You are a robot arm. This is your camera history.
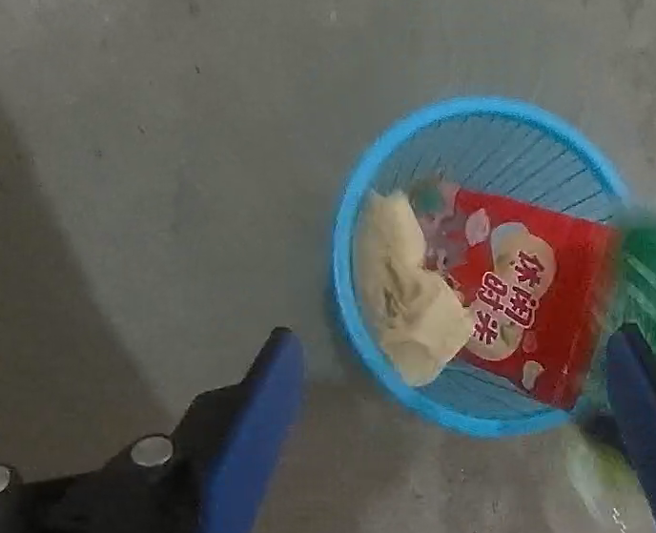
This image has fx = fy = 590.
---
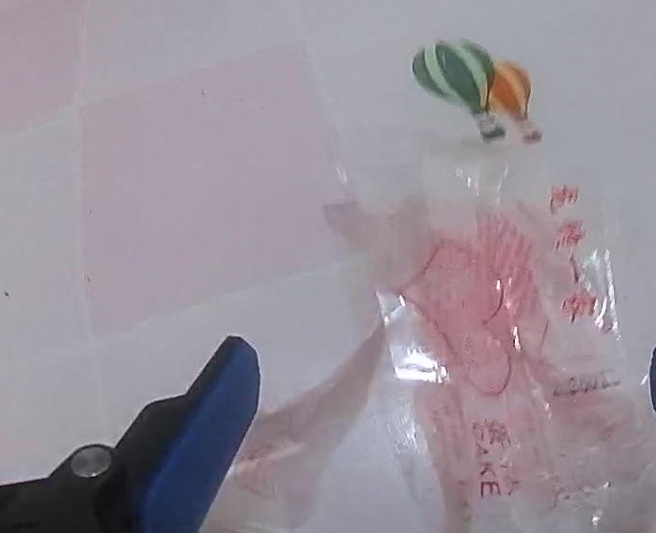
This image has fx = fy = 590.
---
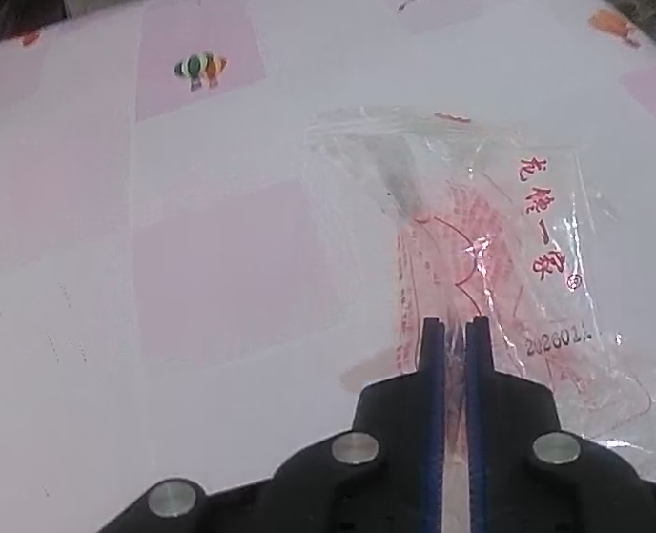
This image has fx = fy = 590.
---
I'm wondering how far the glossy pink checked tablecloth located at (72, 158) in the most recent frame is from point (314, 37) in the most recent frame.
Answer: 0.194 m
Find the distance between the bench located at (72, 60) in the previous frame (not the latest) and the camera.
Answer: 0.231 m
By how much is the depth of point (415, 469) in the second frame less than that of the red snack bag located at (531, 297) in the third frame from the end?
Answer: 0.294 m
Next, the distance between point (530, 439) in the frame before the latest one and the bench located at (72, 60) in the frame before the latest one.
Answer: 0.231 m
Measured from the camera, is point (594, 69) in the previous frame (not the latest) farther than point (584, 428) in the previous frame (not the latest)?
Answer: yes
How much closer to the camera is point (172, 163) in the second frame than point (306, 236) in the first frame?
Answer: 0.412 m
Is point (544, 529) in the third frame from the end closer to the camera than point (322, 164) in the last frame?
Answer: no
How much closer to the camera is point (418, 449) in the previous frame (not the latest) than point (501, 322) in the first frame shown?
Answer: 0.310 m
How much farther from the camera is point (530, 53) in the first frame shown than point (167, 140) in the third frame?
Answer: 0.320 m
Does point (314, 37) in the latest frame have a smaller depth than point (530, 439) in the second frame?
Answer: no
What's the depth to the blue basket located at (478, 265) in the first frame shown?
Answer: 0.483 m
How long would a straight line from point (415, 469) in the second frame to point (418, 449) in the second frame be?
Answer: 0.006 m
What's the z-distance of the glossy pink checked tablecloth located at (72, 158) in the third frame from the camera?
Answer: 0.371 m
